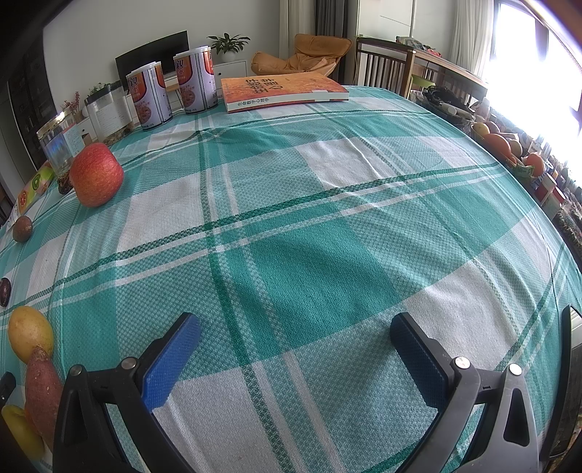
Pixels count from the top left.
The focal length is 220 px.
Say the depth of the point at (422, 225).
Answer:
15.1 centimeters
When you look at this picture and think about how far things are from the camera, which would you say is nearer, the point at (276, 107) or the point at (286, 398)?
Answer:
The point at (286, 398)
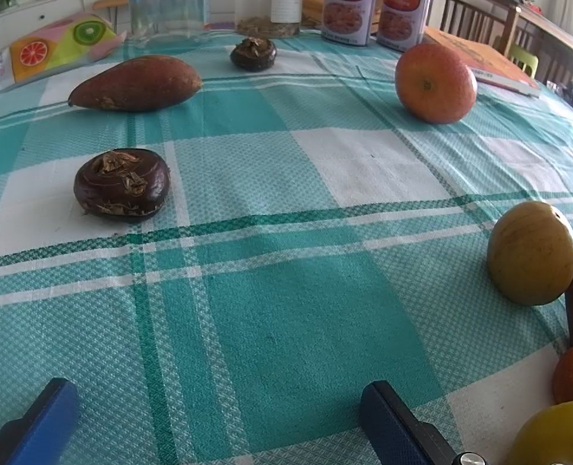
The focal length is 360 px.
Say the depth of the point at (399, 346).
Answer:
12.9 centimeters
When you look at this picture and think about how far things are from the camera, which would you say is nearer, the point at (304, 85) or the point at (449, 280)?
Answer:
The point at (449, 280)
